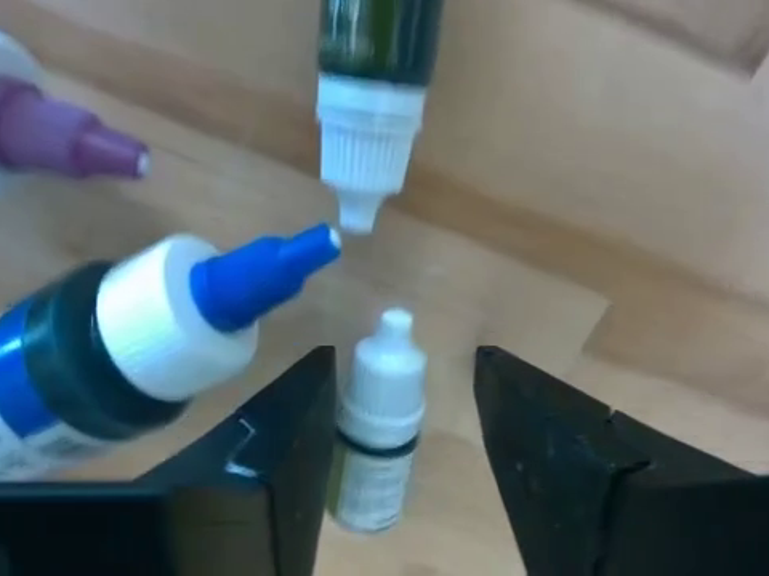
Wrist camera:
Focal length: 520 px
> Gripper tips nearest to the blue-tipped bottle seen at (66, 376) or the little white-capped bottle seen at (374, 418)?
The little white-capped bottle.
